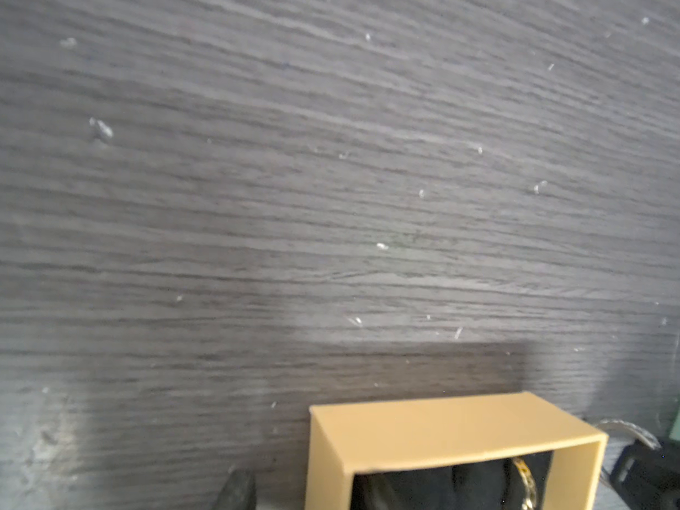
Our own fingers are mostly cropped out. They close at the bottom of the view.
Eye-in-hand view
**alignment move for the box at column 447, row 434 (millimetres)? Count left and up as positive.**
-36, 17

